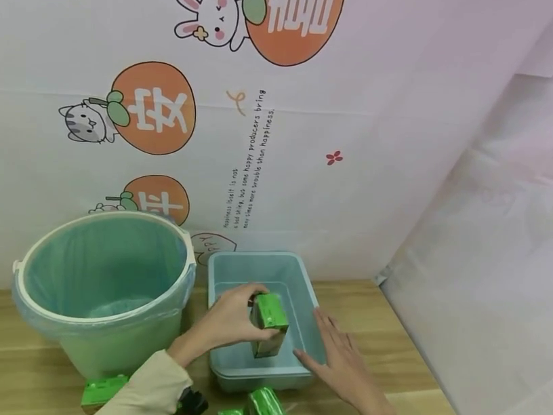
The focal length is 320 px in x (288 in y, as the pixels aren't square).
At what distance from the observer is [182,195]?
0.589 m

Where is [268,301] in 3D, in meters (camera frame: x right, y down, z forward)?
(-0.013, 0.168, 0.528)

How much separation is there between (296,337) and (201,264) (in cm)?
27.4

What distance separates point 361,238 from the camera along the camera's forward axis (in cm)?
81.3

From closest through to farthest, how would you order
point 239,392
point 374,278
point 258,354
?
point 258,354, point 239,392, point 374,278

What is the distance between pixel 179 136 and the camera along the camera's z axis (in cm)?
49.1

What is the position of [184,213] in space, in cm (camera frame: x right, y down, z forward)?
(-18.0, 1.3, 61.3)

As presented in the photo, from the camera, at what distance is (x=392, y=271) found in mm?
926

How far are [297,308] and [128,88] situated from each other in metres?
0.596

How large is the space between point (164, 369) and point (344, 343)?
1.057 feet

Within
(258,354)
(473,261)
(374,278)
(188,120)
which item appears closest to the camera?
(188,120)

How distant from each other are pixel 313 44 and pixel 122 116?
297 millimetres

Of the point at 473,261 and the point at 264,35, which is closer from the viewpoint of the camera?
the point at 264,35

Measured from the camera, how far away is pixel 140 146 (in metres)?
0.493

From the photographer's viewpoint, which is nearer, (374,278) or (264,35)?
(264,35)

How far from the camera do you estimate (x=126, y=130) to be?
1.544 ft

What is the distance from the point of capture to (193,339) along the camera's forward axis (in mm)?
435

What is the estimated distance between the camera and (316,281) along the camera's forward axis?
92.8cm

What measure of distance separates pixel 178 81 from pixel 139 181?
0.219 meters

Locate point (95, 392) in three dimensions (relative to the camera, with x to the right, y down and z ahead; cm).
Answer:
(-27.6, 31.5, 47.3)

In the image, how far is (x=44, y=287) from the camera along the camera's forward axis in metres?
0.485

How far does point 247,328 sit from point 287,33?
0.448 metres

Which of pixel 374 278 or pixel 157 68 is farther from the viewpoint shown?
pixel 374 278
